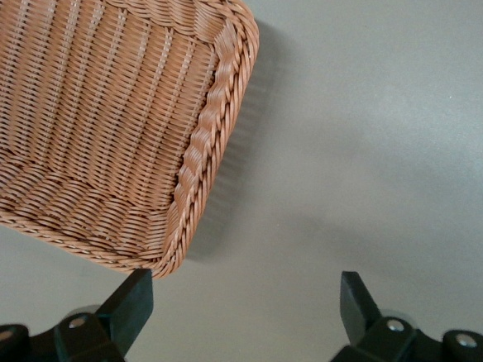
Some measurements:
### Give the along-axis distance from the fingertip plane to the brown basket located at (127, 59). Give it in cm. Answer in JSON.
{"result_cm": 13.8}

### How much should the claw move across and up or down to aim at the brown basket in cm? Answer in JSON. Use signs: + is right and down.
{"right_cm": -11.6, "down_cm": -14.8}

